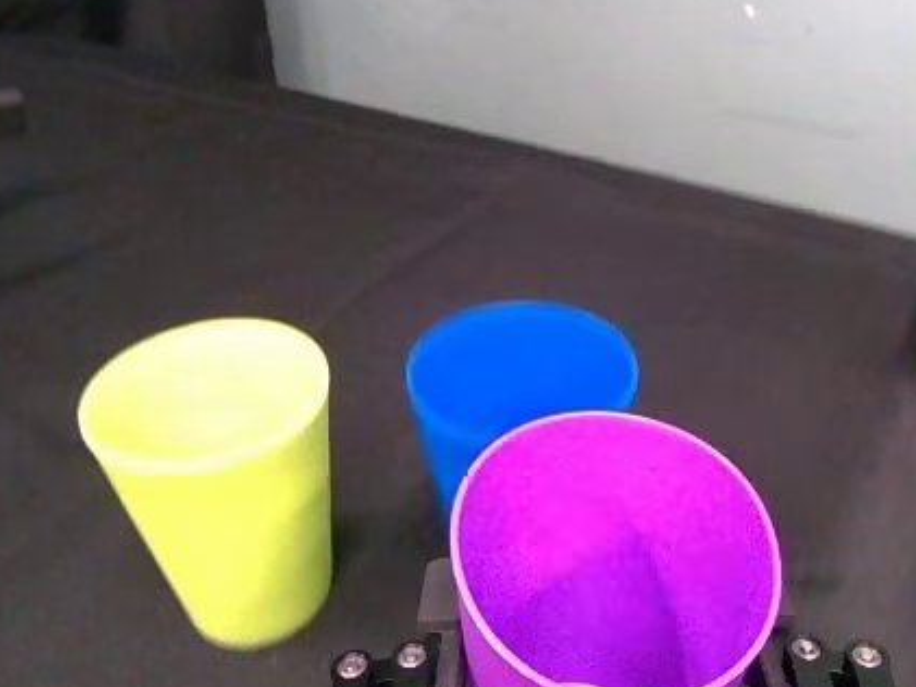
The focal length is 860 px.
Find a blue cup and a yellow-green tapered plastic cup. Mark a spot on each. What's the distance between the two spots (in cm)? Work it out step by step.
Blue cup: pixel (501, 366), depth ~ 27.5 cm
Yellow-green tapered plastic cup: pixel (205, 420), depth ~ 25.6 cm
Offset across the image ~ 8.9 cm
Depth offset = 27.5 - 25.6 = 1.9 cm
Total distance = sqrt(offset across the image**2 + depth offset**2) = sqrt(8.9**2 + 1.9**2) = 9.1 cm
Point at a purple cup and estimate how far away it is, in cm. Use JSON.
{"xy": [612, 546], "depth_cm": 18.2}
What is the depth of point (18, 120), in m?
0.359
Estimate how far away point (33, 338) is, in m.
0.390
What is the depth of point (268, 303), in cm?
41.7
